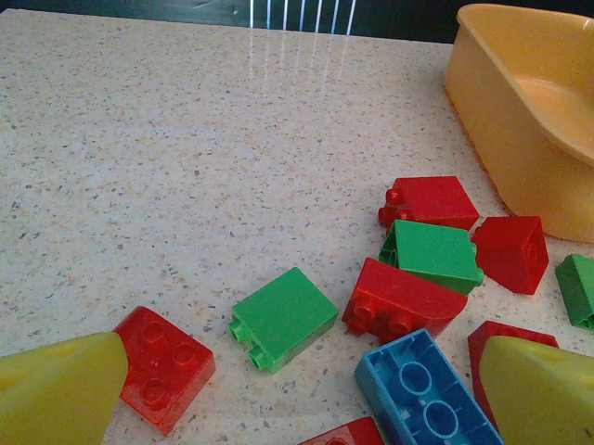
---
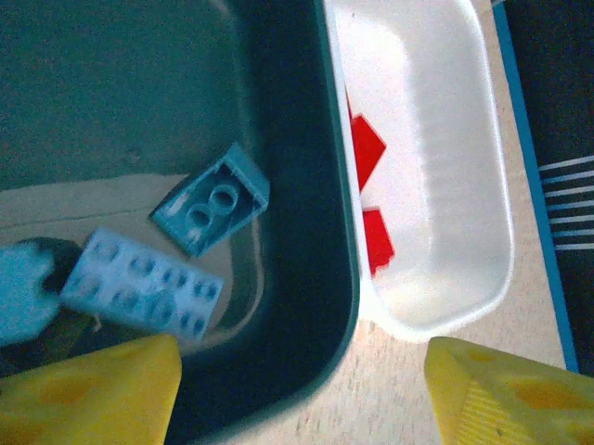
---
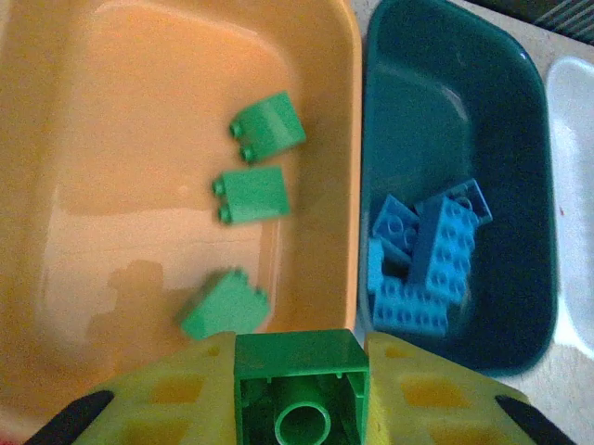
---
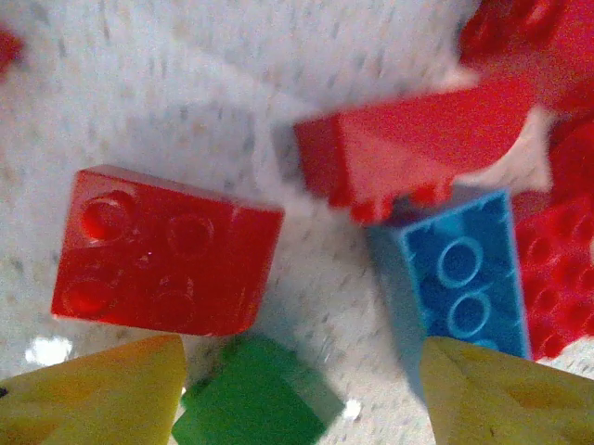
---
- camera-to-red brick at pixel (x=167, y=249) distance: 7.4 centimeters
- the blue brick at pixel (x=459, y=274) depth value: 10.0 centimeters
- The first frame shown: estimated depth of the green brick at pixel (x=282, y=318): 16.0 centimeters
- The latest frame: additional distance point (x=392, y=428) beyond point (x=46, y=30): 4.9 centimeters
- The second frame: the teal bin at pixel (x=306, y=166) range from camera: 19.1 centimeters
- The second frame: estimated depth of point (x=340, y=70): 18.3 centimeters
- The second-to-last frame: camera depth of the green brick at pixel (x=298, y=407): 7.2 centimeters
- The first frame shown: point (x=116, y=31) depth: 36.1 centimeters
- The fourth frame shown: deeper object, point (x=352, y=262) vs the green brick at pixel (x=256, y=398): point (x=352, y=262)
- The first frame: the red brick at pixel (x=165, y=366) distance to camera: 13.7 centimeters
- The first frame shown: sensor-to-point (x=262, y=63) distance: 34.6 centimeters
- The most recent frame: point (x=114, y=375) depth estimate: 6.9 centimeters
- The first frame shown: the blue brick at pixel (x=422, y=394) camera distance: 13.7 centimeters
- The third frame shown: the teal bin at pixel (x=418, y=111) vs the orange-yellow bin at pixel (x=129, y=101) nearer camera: the orange-yellow bin
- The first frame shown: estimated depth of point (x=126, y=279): 18.1 centimeters
